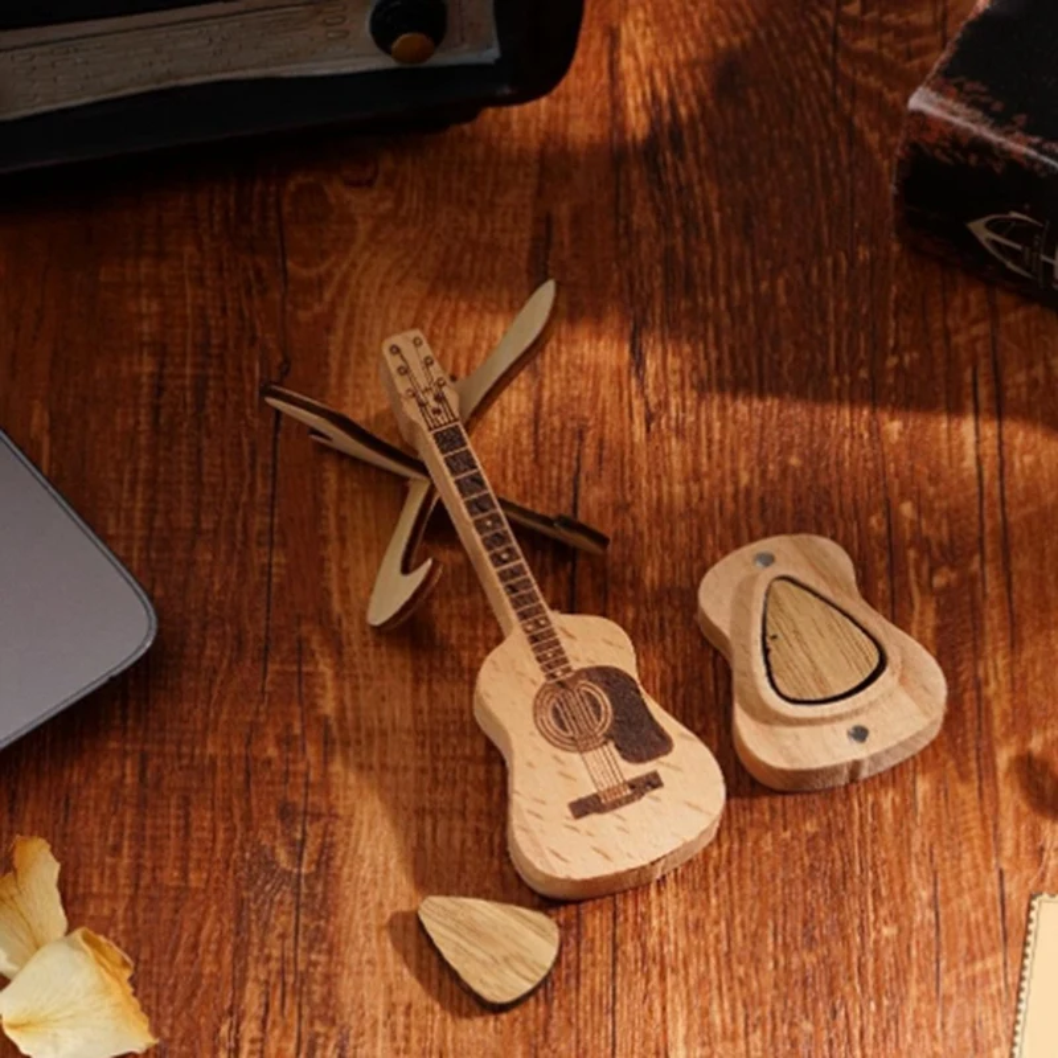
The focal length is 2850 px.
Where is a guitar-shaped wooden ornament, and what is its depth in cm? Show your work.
Pixel: (557, 692)
Edges: (394, 339), (644, 882)
Span in the image = √((644 - 394)² + (882 - 339)²) = 598 px
Actual span ≈ 11.8 cm
Distance from the camera = focal length × actual span / span in the image = 2850 × 11.8 / 598 = 56.2 cm
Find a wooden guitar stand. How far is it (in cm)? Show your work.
Pixel: (422, 492)
Edges: (369, 622), (552, 281)
Span in the image = √((552 - 369)² + (622 - 281)²) = 387 px
Actual span ≈ 8.0 cm
Distance from the camera = focal length × actual span / span in the image = 2850 × 8.0 / 387 = 58.9 cm
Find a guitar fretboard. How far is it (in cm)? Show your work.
Pixel: (501, 550)
Edges: (443, 426), (560, 677)
Span in the image = √((560 - 443)² + (677 - 426)²) = 277 px
Actual span ≈ 5.6 cm
Distance from the camera = focal length × actual span / span in the image = 2850 × 5.6 / 277 = 57.6 cm
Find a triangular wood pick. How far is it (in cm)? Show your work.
Pixel: (492, 944)
Edges: (419, 909), (549, 972)
Span in the image = √((549 - 419)² + (972 - 909)²) = 144 px
Actual span ≈ 2.8 cm
Distance from the camera = focal length × actual span / span in the image = 2850 × 2.8 / 144 = 55.4 cm
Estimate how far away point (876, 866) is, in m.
0.57
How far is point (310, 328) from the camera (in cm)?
62.7
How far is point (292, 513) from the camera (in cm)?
60.6
